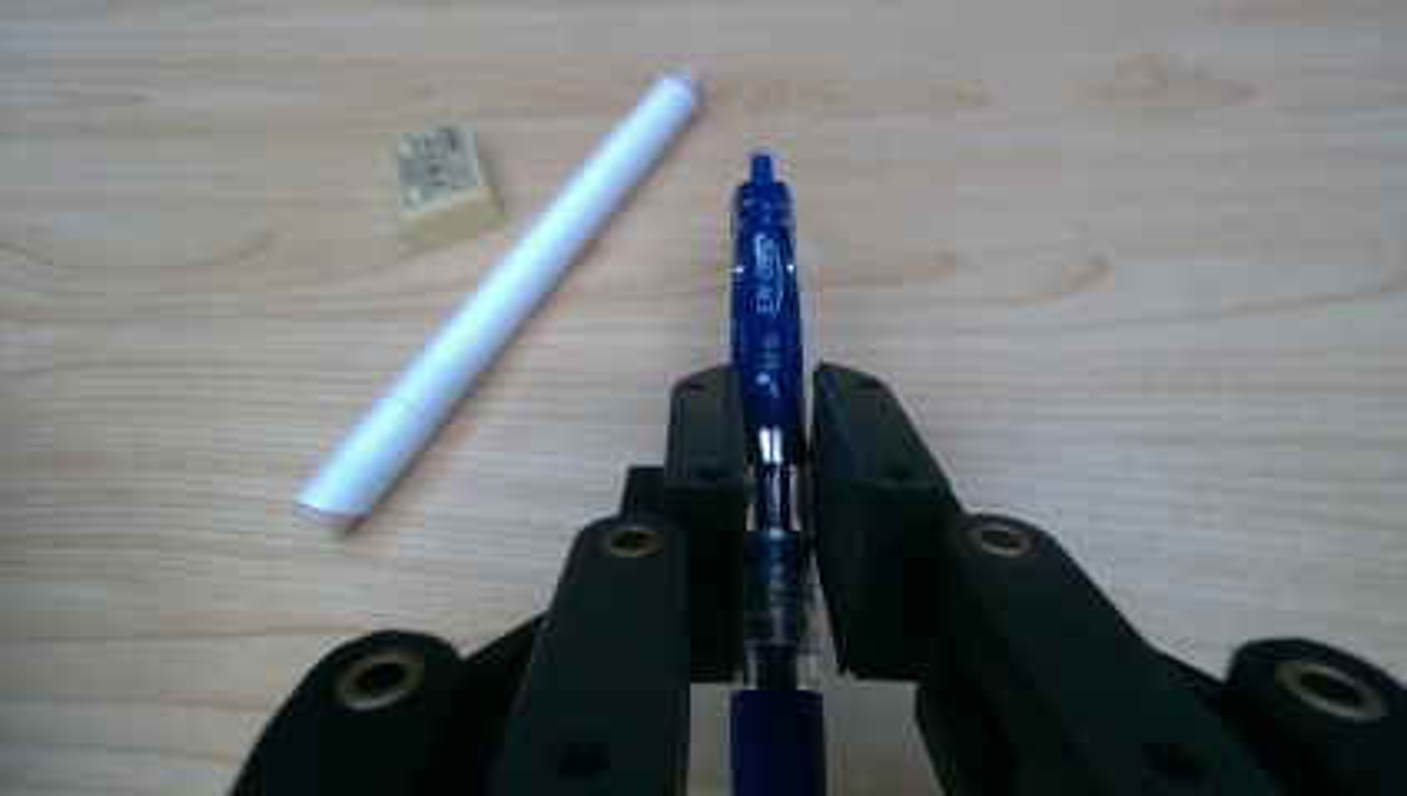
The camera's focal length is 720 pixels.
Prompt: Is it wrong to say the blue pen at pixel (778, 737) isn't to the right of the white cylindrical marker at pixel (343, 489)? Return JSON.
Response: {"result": "yes"}

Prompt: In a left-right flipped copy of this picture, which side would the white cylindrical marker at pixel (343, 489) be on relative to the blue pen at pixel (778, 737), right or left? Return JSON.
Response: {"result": "right"}

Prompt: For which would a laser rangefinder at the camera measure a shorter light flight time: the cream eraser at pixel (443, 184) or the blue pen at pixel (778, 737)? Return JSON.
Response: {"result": "the blue pen"}

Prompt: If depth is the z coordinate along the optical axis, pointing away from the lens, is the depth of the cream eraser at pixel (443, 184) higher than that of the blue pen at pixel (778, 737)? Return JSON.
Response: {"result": "yes"}

